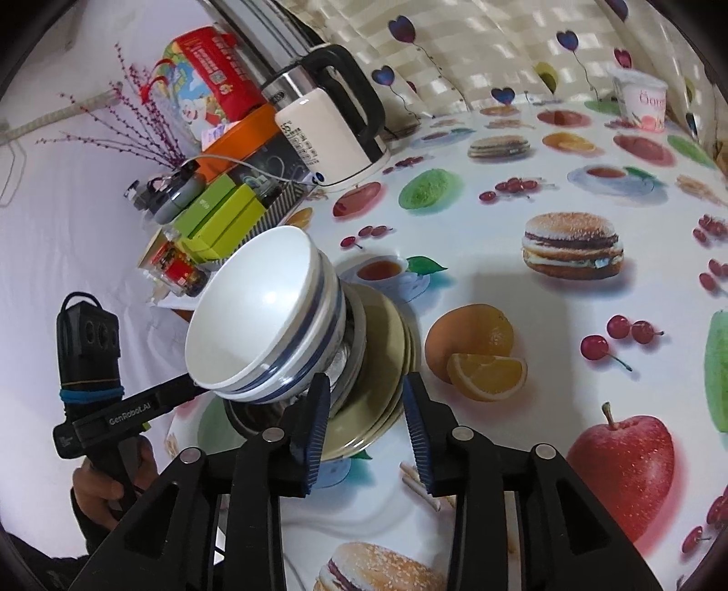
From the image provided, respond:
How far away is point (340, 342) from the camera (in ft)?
0.52

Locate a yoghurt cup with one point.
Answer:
(642,102)

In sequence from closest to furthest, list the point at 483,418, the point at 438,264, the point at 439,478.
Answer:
1. the point at 439,478
2. the point at 483,418
3. the point at 438,264

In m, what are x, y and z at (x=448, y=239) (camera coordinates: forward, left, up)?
(0.254, -0.081, 0.066)

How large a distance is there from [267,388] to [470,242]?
206 mm

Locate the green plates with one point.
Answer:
[382, 364]

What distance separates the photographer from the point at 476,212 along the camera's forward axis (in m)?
0.26

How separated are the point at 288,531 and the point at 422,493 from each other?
11.2 cm

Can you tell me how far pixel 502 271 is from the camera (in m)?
0.20

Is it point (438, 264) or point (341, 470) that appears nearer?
point (341, 470)

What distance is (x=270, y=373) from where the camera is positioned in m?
0.13

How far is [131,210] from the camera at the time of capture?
0.76m

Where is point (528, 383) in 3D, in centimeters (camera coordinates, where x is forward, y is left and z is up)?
(14.7, -10.2, -4.6)

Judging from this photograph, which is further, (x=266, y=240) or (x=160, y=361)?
(x=160, y=361)

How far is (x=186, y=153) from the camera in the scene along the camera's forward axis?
2.148ft

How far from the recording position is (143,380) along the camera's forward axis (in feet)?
2.69

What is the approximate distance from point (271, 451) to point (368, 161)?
0.45m

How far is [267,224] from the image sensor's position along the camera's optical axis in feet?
1.64

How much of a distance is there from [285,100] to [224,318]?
1.236 feet

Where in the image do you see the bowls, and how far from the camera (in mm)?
(260,318), 185 mm
